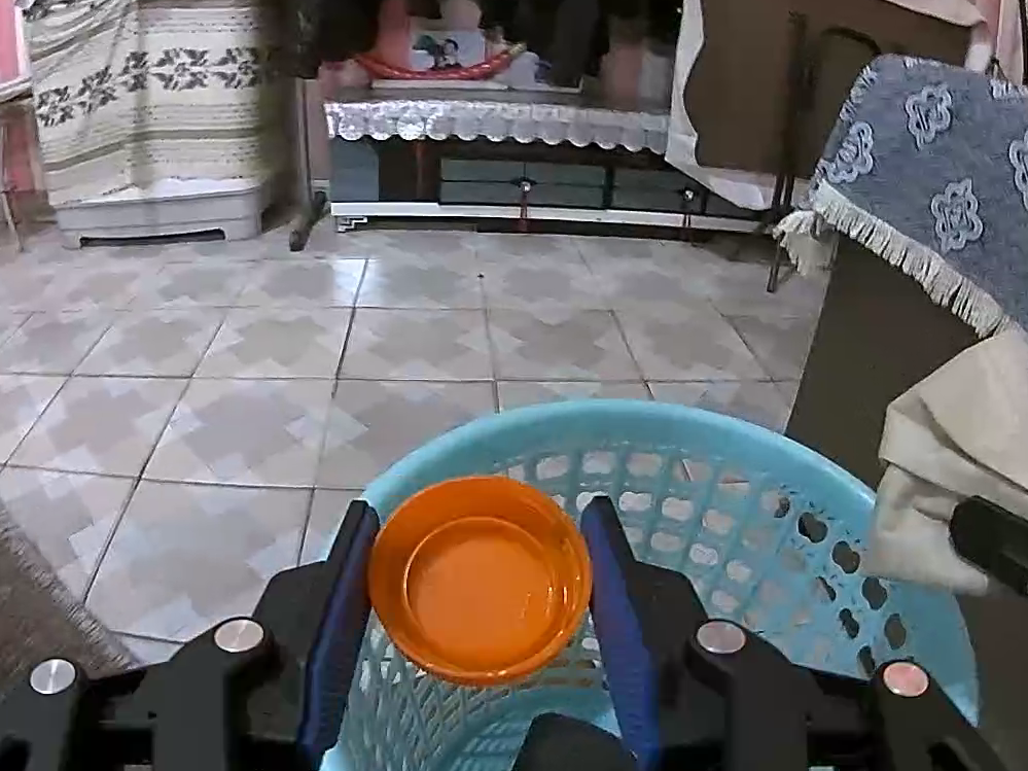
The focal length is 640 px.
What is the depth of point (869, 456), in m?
0.660
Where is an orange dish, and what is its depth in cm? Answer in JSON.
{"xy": [481, 577], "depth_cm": 11.3}
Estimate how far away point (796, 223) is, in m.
0.687
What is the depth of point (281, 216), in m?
1.952
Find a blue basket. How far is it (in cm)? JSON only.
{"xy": [945, 638], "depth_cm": 17.8}
